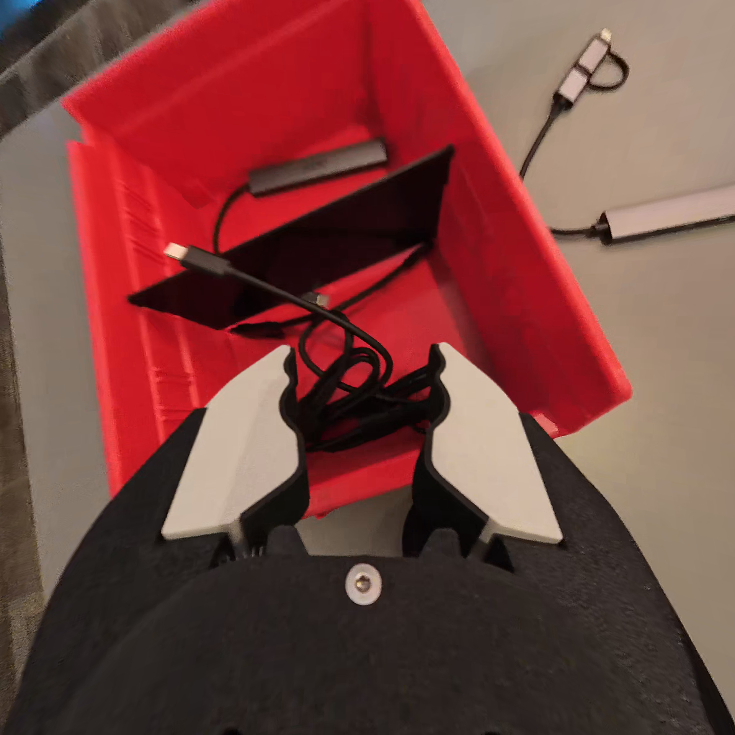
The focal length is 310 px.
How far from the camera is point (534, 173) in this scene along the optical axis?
22.4 centimetres

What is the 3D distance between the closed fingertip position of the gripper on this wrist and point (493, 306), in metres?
0.082

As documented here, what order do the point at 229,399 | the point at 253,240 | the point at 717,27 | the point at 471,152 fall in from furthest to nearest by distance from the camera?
the point at 717,27 > the point at 253,240 > the point at 471,152 > the point at 229,399

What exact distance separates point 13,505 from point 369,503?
187.0 centimetres

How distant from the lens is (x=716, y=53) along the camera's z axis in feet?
0.679

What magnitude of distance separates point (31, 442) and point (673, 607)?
505mm

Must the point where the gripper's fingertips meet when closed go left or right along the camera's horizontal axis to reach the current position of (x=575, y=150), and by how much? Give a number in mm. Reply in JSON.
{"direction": "right", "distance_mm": 149}

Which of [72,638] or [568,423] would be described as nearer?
[72,638]

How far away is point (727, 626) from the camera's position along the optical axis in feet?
0.525

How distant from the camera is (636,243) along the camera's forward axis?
20.0 cm

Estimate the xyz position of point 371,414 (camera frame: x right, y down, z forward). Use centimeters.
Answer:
(0.3, 3.0, 20.0)

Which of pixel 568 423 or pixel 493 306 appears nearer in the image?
pixel 568 423

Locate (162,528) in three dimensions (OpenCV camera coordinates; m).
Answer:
(-0.040, 0.031, 0.060)

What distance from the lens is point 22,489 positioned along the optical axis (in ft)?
4.180

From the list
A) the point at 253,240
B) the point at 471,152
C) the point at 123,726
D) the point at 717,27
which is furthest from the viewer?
the point at 717,27

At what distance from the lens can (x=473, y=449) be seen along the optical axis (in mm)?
78

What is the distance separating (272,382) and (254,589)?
62 mm

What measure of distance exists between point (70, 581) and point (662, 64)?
0.390 metres

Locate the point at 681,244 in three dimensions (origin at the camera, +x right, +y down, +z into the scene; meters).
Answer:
(0.198, -0.078, 0.194)

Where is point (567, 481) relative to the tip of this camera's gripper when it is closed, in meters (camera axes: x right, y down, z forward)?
(0.047, 0.035, -0.073)

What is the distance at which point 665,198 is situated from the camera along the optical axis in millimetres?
200

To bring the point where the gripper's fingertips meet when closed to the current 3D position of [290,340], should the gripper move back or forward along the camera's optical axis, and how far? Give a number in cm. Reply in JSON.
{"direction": "forward", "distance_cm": 10.1}

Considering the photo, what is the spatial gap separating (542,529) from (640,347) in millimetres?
191

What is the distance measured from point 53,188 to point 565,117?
51.5 centimetres

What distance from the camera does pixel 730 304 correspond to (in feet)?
0.599

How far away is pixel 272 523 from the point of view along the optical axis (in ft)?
0.223

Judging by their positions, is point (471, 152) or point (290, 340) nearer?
point (471, 152)
